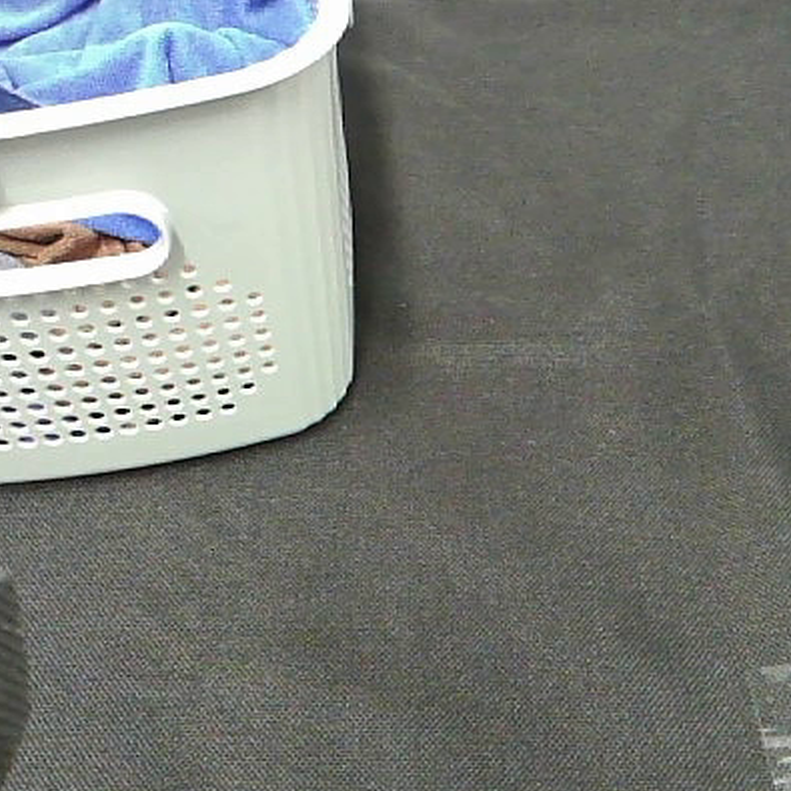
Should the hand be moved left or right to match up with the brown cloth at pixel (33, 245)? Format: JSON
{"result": "left"}
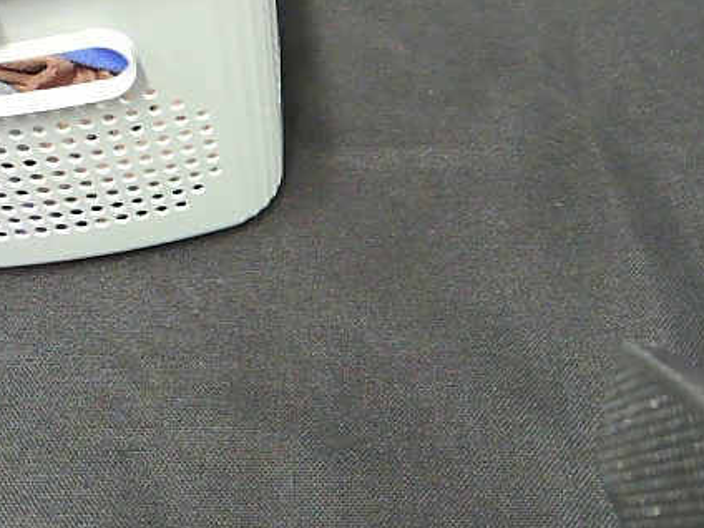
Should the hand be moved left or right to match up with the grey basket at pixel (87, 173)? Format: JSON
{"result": "left"}
